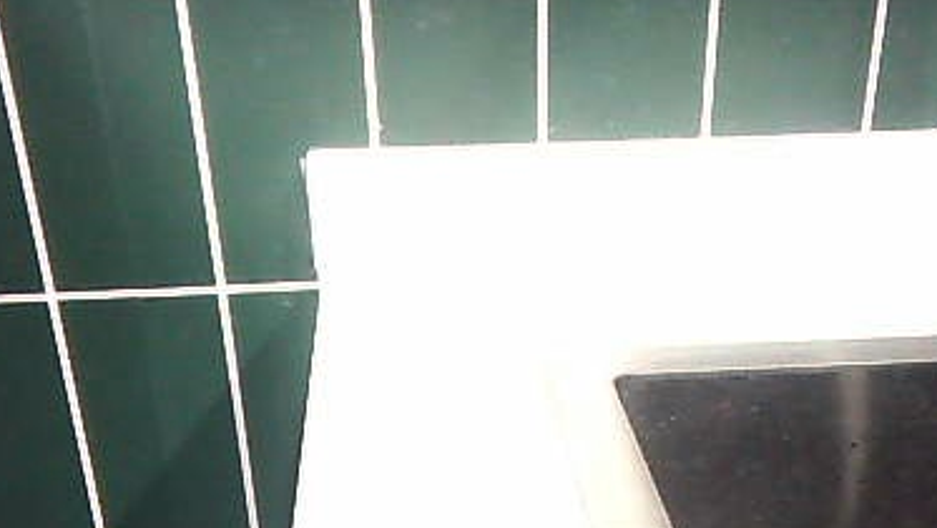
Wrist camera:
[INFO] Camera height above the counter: 18.1 centimeters
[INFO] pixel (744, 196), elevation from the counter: 2.9 centimeters
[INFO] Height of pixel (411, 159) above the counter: 4.9 centimeters
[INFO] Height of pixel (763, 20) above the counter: 10.5 centimeters
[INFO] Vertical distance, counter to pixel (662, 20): 10.6 centimeters
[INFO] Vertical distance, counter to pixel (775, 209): 2.2 centimeters
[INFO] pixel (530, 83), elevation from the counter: 8.0 centimeters
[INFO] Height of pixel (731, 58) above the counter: 8.9 centimeters
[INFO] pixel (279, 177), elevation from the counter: 4.2 centimeters
